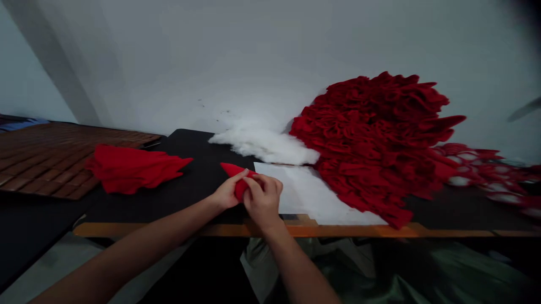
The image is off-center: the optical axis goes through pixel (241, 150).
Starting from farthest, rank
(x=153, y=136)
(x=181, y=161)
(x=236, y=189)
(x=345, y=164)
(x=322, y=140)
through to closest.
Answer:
(x=153, y=136) > (x=322, y=140) > (x=345, y=164) > (x=181, y=161) > (x=236, y=189)

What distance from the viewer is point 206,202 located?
27.3 centimetres

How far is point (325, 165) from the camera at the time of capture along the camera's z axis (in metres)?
0.511

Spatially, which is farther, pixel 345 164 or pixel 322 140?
pixel 322 140

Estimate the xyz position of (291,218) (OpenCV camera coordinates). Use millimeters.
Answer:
(132, 238, 351)

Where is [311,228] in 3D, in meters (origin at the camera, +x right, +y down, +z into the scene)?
(0.176, 0.260, 0.332)

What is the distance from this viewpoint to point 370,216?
41.2 centimetres

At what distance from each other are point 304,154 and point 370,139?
0.194m

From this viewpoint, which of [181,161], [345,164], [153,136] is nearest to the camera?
[181,161]

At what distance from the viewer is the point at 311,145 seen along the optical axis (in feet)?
1.820

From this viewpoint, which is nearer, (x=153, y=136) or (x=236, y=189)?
(x=236, y=189)

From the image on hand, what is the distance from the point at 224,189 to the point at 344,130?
454mm

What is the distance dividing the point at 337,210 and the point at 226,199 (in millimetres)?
362

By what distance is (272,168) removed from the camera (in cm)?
54.6

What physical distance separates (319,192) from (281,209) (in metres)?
0.191

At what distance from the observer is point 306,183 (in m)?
0.498

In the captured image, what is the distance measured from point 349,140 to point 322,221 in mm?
334

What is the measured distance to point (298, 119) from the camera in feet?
2.110

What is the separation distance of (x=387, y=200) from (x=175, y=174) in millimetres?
667

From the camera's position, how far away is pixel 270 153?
0.547 meters

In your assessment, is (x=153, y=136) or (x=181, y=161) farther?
(x=153, y=136)

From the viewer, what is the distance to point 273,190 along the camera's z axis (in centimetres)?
24.9

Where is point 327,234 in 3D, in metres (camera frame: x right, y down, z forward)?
(0.212, 0.274, 0.327)
